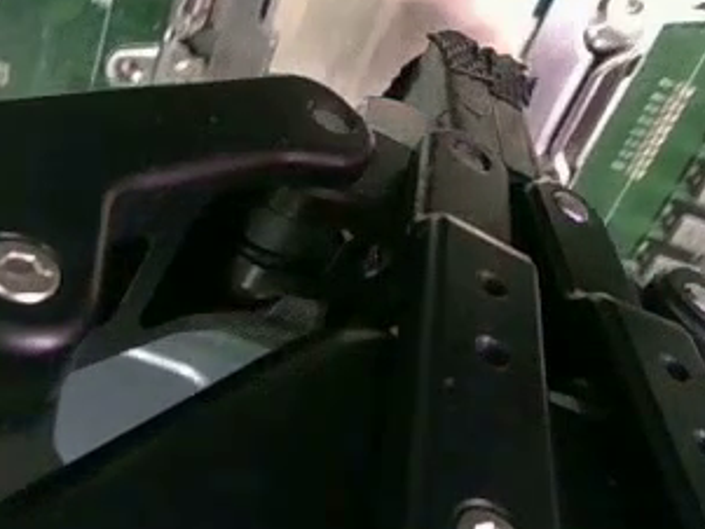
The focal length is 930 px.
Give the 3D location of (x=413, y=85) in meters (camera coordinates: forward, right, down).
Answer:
(0.155, 0.010, -0.030)

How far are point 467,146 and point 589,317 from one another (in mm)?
34

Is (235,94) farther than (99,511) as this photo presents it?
Yes

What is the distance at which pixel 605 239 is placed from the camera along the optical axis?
4.78 inches

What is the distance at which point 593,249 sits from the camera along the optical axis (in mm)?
117

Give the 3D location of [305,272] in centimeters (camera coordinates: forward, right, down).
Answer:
(11.1, -0.5, 0.1)

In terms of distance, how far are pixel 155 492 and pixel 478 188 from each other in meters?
0.062

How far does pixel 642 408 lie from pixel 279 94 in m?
0.055

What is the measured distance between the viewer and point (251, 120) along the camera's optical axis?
0.103 metres

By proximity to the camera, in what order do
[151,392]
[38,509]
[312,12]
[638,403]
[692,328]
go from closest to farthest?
[38,509]
[638,403]
[692,328]
[312,12]
[151,392]

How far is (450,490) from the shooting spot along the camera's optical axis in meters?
0.068

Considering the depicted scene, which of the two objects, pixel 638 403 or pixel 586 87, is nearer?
pixel 638 403

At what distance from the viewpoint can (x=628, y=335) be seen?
96mm

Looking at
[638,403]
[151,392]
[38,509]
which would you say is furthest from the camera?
[151,392]

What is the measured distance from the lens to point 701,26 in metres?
0.162

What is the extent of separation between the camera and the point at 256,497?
0.070 metres

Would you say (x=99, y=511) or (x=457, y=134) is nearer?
(x=99, y=511)

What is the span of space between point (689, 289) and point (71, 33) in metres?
0.125

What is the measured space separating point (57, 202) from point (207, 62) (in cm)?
10.0

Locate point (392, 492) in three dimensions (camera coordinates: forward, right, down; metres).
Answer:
(0.068, 0.003, 0.016)

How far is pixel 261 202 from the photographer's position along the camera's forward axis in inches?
4.15

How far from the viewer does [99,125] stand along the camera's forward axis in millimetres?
90
